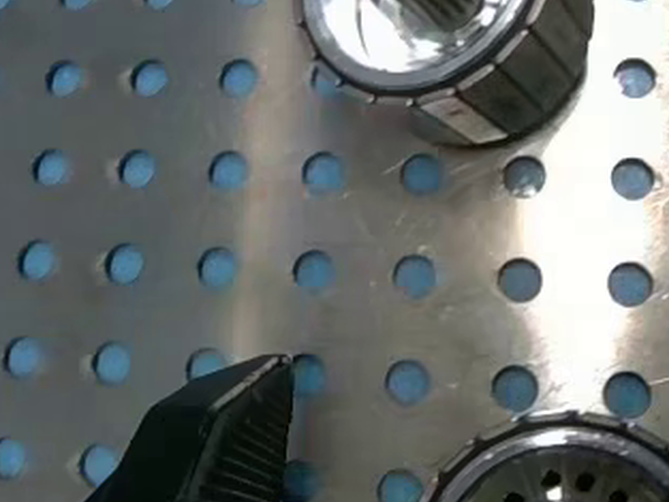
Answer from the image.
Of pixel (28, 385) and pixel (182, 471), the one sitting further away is pixel (28, 385).
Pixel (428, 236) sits 5 inches from the camera.
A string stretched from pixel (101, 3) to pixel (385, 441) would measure 3 inches.
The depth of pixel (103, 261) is 5 inches.
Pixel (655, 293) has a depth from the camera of 4 inches.
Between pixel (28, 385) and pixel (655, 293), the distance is 4 inches.
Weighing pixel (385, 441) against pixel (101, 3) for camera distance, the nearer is pixel (385, 441).
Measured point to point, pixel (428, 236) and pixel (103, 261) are 2 inches apart.
